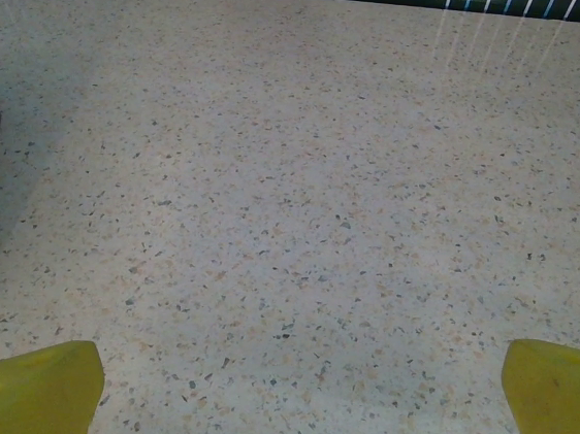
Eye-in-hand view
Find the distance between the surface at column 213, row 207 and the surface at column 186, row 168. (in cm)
Looks like 3.7 cm.
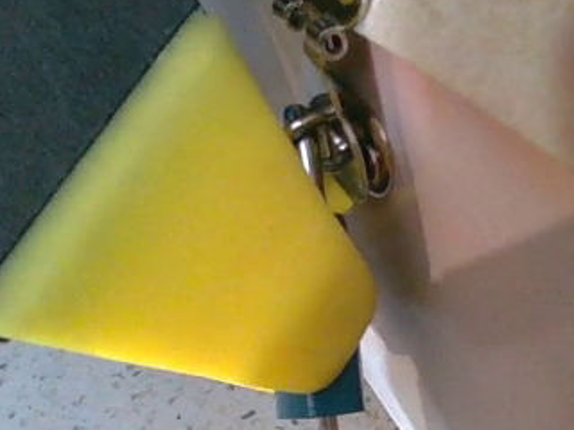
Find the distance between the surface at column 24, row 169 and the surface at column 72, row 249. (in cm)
Looks like 0.8 cm.
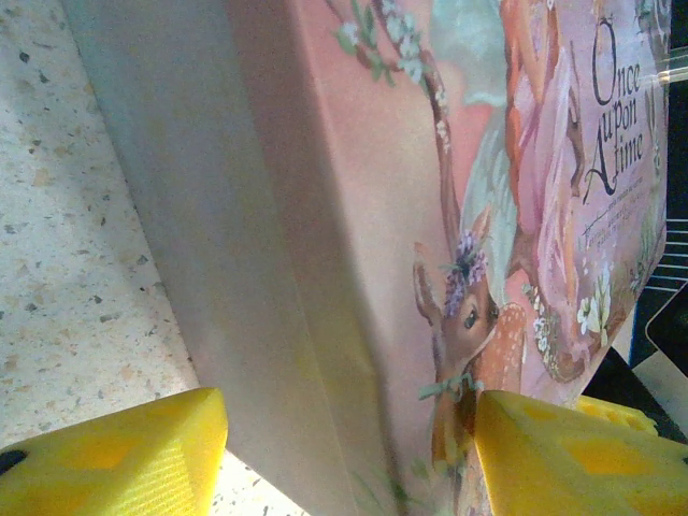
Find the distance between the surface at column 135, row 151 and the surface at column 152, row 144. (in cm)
Looks like 1.1 cm.
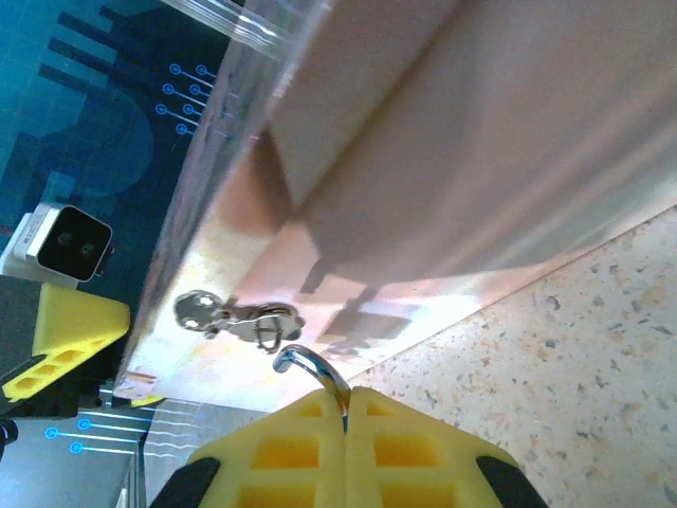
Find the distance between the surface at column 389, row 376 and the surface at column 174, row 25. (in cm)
Looks like 75.5 cm.
